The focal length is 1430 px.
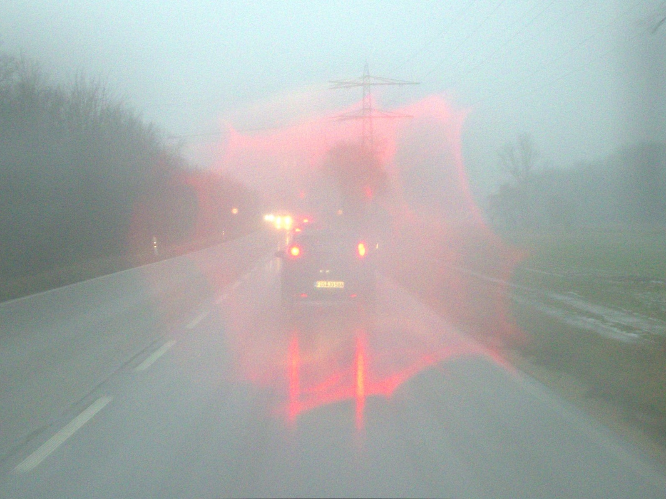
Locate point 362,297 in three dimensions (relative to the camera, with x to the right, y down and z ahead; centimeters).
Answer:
(49, 80, 2371)

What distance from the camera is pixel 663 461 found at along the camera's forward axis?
9647mm

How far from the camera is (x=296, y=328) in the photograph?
23.6 m

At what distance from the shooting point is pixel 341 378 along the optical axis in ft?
77.9

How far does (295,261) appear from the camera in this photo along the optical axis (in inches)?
938

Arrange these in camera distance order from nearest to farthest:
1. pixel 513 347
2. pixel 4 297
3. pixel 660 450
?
1. pixel 660 450
2. pixel 513 347
3. pixel 4 297

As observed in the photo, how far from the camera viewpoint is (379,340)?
933 inches

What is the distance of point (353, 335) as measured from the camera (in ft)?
77.8

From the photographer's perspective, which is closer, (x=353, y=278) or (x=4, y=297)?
(x=353, y=278)

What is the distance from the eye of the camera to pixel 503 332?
66.6 ft

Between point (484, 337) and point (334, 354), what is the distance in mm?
4342

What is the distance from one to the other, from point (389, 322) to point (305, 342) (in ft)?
4.81

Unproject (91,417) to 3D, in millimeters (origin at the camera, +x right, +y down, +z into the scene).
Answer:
(-1899, 1310, 11205)

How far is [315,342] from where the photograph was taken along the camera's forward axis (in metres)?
23.7

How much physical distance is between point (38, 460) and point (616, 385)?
6.46 meters

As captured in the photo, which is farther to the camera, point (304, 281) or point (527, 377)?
point (304, 281)

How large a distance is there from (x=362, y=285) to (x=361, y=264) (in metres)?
0.36

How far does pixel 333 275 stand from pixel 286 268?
2.60 feet

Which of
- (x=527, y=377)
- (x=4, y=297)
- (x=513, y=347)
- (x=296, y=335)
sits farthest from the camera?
(x=4, y=297)

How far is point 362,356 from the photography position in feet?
77.6

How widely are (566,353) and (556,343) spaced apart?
27.7 inches

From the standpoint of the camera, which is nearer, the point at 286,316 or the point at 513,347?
the point at 513,347

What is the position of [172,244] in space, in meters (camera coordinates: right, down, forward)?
(-6.79, -0.21, 60.09)
